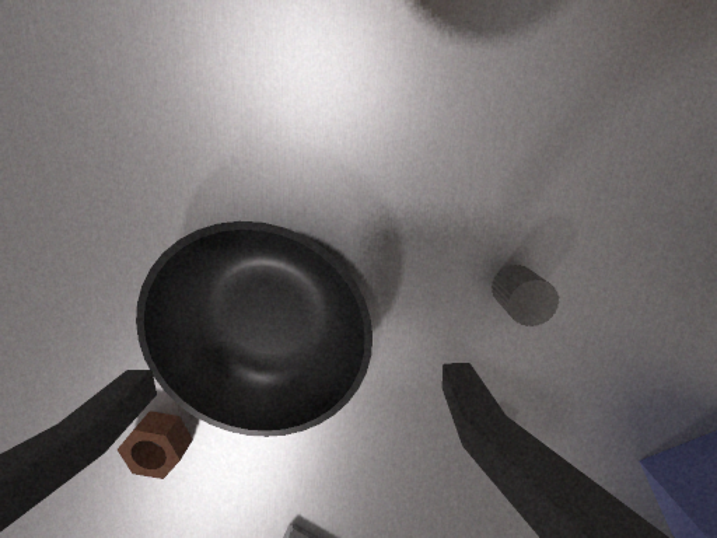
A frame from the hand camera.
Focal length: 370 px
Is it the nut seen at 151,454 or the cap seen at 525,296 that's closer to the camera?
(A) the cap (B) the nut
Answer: A
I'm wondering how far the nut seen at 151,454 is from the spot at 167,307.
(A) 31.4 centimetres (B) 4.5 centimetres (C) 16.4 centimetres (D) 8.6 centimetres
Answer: D
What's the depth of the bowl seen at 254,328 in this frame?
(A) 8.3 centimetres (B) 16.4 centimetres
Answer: B
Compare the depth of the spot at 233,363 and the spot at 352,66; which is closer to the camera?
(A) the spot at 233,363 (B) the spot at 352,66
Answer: B
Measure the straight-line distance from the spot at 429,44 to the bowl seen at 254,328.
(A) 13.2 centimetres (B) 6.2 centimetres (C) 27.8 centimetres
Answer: A
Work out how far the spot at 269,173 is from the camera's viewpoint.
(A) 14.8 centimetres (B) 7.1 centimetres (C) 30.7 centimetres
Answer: A
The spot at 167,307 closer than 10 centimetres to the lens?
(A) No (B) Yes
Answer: A
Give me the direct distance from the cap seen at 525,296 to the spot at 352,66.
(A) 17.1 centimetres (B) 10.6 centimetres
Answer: B
